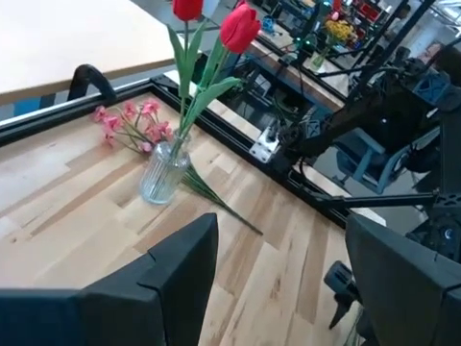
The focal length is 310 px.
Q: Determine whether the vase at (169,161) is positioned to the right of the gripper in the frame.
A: No
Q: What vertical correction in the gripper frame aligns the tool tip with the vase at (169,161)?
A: Down 8.3 cm.
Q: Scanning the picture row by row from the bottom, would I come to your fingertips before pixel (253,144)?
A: Yes.
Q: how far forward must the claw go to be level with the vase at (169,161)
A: Approximately 34.3 cm.
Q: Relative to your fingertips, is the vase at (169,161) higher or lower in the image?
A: Higher.
